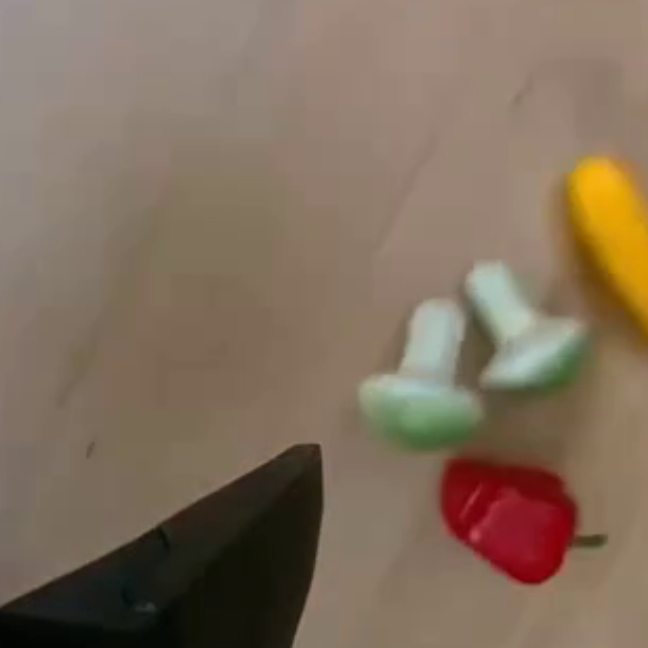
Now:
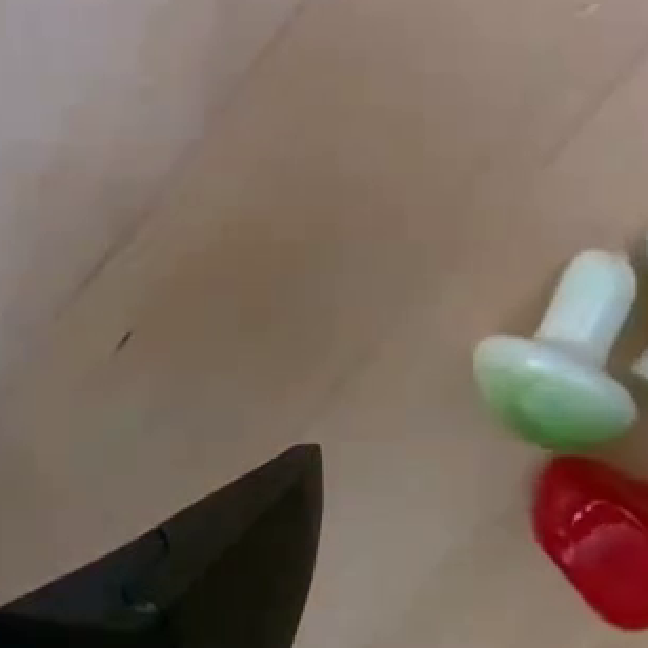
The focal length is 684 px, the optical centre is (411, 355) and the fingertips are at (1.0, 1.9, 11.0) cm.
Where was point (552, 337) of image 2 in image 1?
[412, 369]
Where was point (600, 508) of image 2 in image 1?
[488, 492]
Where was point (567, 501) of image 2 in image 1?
[463, 493]
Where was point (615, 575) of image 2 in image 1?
[511, 540]
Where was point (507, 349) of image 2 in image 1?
[381, 384]
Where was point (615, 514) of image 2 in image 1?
[497, 491]
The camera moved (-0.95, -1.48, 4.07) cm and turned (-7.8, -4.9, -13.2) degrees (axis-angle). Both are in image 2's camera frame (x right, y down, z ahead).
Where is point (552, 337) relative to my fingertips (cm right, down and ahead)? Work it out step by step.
Match in image 1: (412, 369)
Lens distortion: small
Corrected for the turn = (412, 369) rotated by (7.8, 4.9, 13.2) degrees = (478, 283)
Shift in x = 478 - 552 = -74 px
Pixels from centre = 478 - 411 = 67 px
Depth = (focal length · move right - pixels from centre · move ahead) / shift = (684 · (-0.95) - 67 · 4.07) / (-74) = (-649.8 - 272.69) / (-74) = -922.49 / (-74) = 12.5 cm
Right of the camera = (x - centre x) · depth / focal length = (552 - 411) · 12.5 / 684 = 2.6 cm
Down from the camera = (y - centre y) · depth / focal length = (337 - 355) · 12.5 / 684 = -0.3 cm
Offset = (right, down, depth) - fingertips = (2.6, -0.3, 12.5) - (1.0, 1.9, 11.0) = (1.6, -2.2, 1.5) cm
Is that point where the fingertips would close? no
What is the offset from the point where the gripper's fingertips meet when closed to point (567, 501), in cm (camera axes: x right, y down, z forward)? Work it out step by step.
Match in image 1: (463, 493)
Lens distortion: small
Corrected for the turn = (463, 493) rotated by (7.8, 4.9, 13.2) degrees = (498, 414)
Shift in y = 414 - 501 = -87 px
Pixels from centre = 414 - 355 = 59 px
Depth = (focal length · move down - pixels from centre · move ahead) / shift = (684 · (-1.48) - 59 · 4.07) / (-87) = (-1012.32 - 240.13) / (-87) = -1252.45 / (-87) = 14.4 cm
Right of the camera = (x - centre x) · depth / focal length = (567 - 411) · 14.4 / 684 = 3.3 cm
Down from the camera = (y - centre y) · depth / focal length = (501 - 355) · 14.4 / 684 = 3.1 cm
Offset = (right, down, depth) - fingertips = (3.3, 3.1, 14.4) - (1.0, 1.9, 11.0) = (2.3, 1.2, 3.4) cm
Is that point where the fingertips would close? no
